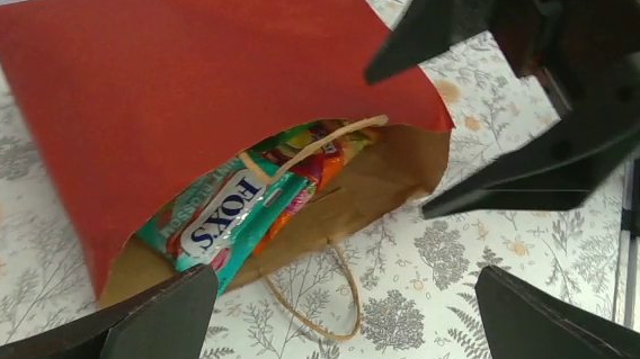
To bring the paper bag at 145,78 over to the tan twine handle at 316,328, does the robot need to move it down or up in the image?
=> down
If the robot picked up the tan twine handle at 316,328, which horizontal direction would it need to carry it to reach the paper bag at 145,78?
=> left
